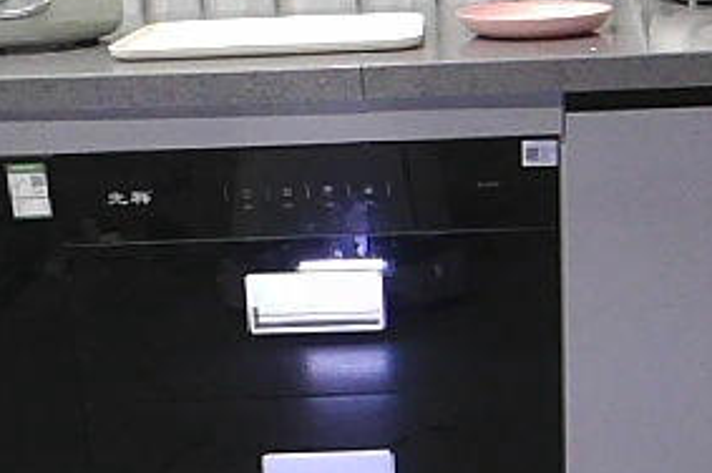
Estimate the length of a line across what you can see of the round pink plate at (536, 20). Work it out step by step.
Actual size ≈ 16.9 cm
Edges: (464, 20), (602, 20)
Size in pixels = 602 − 464 = 138 px
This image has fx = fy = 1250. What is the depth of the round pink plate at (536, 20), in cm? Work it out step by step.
Depth = focal length × actual size ÷ size in pixels = 1250 × 16.9 ÷ 138 = 153.1 cm
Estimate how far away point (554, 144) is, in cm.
141.1
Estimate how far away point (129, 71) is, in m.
1.401
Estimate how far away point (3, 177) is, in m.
1.428
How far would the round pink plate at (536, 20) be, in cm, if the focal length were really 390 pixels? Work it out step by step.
Depth = focal length × actual size ÷ size in pixels = 390 × 16.9 ÷ 138 = 47.8 cm
